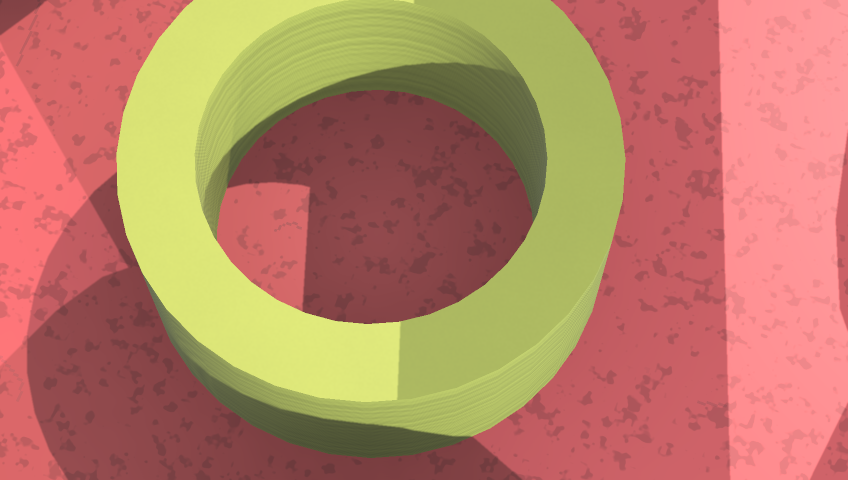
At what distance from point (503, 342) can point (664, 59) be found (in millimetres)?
110

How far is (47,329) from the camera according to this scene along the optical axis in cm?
44.1

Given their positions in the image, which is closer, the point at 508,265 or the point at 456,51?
the point at 508,265

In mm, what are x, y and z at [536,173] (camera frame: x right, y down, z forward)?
(26, -15, 432)

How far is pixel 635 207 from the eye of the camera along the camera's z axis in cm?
45.3

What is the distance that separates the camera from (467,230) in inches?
17.73

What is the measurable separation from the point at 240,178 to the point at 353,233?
31mm

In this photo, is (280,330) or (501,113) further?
(501,113)

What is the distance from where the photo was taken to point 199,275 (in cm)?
39.5

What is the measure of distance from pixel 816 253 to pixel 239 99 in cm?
14.2

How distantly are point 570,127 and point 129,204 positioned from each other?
3.79 inches

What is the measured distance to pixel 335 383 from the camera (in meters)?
0.387

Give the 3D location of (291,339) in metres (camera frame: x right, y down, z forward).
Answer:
(-0.028, 0.021, 0.390)

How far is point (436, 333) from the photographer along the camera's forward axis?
0.391 m

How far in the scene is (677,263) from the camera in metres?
0.448

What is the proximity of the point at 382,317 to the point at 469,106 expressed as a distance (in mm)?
56

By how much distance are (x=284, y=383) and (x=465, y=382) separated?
37 mm

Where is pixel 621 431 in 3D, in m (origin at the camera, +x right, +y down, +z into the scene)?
(0.046, 0.044, 0.433)

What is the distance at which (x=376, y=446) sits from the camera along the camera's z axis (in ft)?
1.381

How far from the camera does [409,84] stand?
1.503 ft
